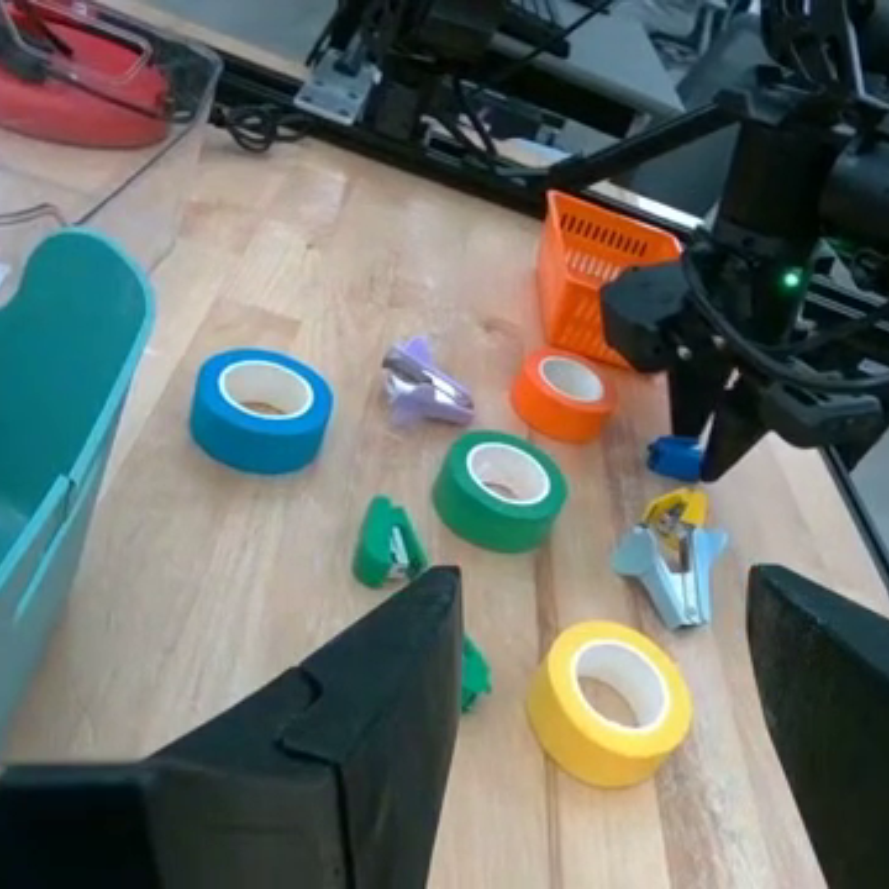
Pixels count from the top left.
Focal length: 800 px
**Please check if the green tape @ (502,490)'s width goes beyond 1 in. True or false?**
True.

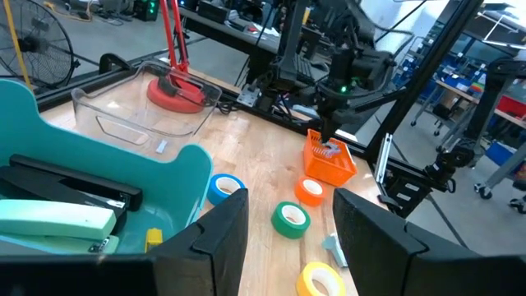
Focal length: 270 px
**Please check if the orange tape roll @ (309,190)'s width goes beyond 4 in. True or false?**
False.

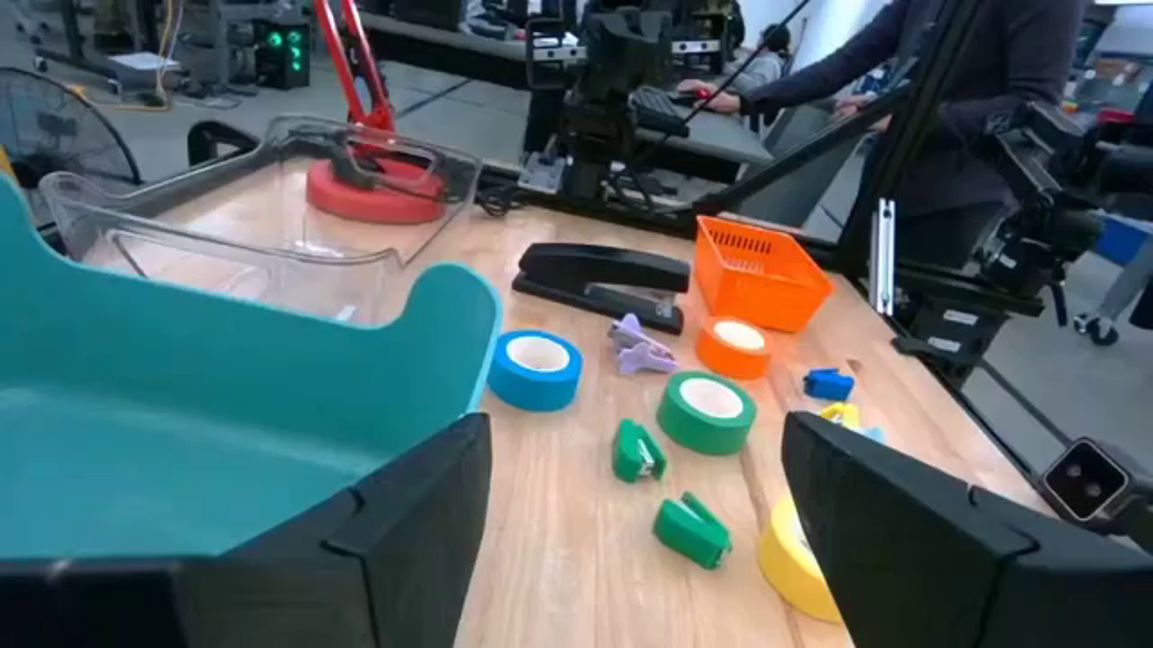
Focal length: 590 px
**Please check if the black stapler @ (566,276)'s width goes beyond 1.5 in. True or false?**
True.

